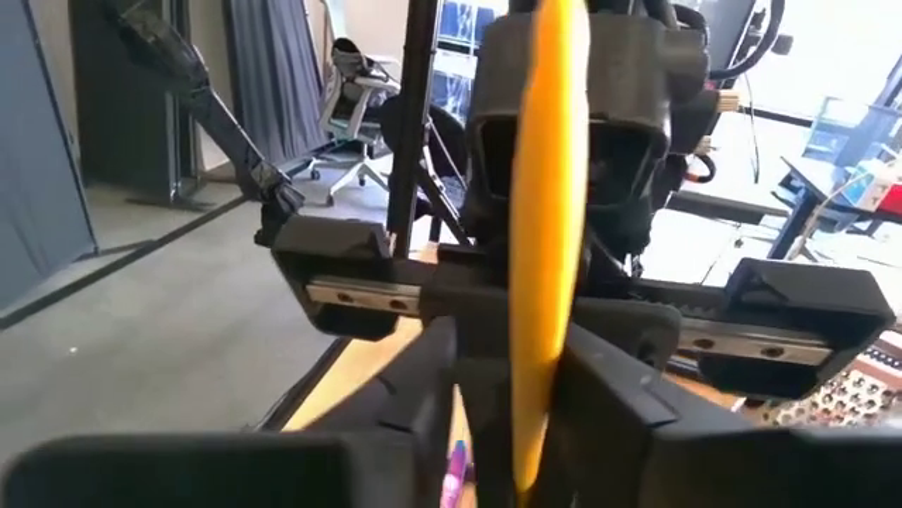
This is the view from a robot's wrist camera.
Query: the depth at the yellow utensil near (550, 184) in metres?
Result: Around 0.073 m
Query: wrist cam: the yellow utensil above or below the jaws' center line, how far
Use metres.
Result: Up 0.041 m
